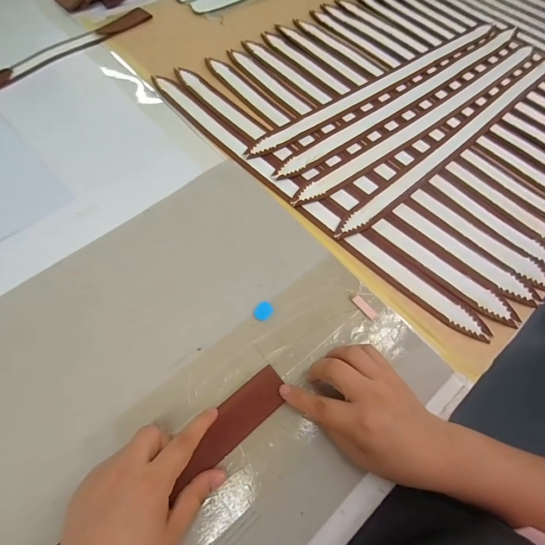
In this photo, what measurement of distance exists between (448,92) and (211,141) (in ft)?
1.26

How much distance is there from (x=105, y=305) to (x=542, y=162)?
1.955ft

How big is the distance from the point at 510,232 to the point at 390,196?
0.499 ft

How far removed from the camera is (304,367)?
0.32 meters

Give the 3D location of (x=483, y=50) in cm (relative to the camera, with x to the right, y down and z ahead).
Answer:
(37.3, -39.3, 56.2)

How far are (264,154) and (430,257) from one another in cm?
25.0

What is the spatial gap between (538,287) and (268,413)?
0.34 m

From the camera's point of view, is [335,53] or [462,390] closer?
[462,390]

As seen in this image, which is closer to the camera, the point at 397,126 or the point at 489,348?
the point at 489,348

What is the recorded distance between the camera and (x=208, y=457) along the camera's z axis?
27.5 centimetres

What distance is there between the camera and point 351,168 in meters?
0.43

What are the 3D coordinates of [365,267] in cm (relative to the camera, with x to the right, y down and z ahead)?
(10.7, -0.6, 36.6)

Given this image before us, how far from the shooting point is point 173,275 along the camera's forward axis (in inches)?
13.80

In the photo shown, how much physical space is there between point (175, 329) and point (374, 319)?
0.21m

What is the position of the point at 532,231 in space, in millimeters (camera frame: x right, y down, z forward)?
(323, -51, 396)

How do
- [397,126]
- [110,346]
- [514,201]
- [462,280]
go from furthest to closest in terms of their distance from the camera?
[397,126], [514,201], [462,280], [110,346]

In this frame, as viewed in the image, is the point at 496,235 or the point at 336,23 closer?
the point at 496,235

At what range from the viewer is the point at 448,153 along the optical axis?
1.451 feet

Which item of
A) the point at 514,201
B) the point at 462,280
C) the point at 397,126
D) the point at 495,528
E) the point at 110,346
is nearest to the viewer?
the point at 495,528

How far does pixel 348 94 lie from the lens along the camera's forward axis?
0.49 metres

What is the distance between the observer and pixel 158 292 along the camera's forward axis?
0.34 meters

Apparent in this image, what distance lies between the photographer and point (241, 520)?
265mm

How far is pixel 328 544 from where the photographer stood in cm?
26.0
